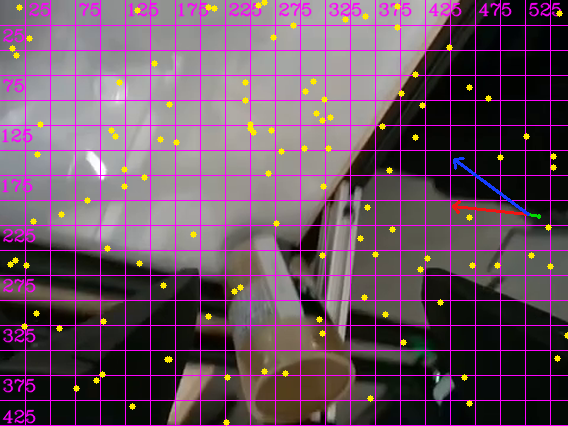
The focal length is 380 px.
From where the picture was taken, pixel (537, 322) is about 7.2cm away.
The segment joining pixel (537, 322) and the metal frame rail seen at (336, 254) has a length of 18.5cm.
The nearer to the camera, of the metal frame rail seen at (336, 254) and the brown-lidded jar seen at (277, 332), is the brown-lidded jar.
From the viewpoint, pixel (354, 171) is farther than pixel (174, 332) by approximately 17.7cm.
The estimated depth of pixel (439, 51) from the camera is 22.7cm.
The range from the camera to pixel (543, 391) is 6.5cm.
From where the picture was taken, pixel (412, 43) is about 22.3cm away.
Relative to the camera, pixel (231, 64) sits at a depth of 20.4cm.
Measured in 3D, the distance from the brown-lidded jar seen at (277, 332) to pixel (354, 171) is 12.4cm.
